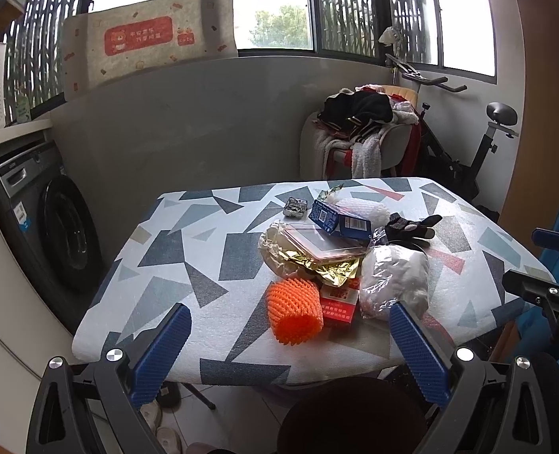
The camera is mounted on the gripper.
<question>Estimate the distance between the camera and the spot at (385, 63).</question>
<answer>Roughly 61.3 inches.</answer>
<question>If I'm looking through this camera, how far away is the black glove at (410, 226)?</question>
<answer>Roughly 16.6 inches.</answer>
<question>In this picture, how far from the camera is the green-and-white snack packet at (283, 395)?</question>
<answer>I don't see a green-and-white snack packet.</answer>
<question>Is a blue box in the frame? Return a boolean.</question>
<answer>True</answer>
